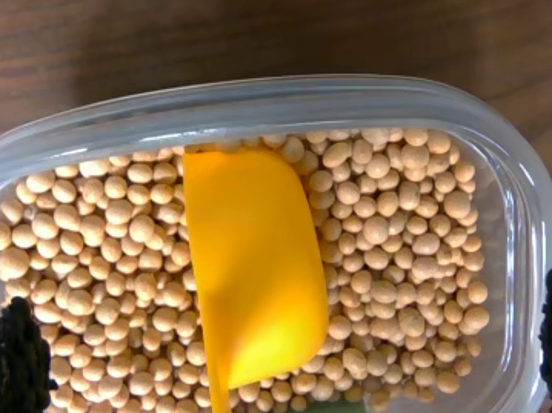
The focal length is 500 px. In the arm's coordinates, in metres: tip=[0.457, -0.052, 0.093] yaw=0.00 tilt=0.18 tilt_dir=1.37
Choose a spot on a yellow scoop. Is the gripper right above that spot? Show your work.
Yellow scoop: at (252, 234)
Where the gripper would land: (271, 262)
Offset right in the image ≈ -0.005 m
Offset up in the image ≈ 0.007 m
Image right, in the arm's axes = (cos(yaw), sin(yaw)) = (cos(0.00), sin(0.00)) = (1.000, 0.000)
Image up, in the arm's axes = (-sin(yaw), cos(yaw)) = (0.000, 1.000)
Move = offset right × image right + offset up × image up = -0.005 × (1.000, 0.000) + 0.007 × (0.000, 1.000) = (-0.005, 0.007) m
Goal = tip + move = (0.457, -0.052) + (-0.005, 0.007) = (0.452, -0.045) m
Distance to move = √((-0.005)² + 0.007²) = 0.009 m
Lined up (within 0.02 m)? 0.009 < 0.02, so yes
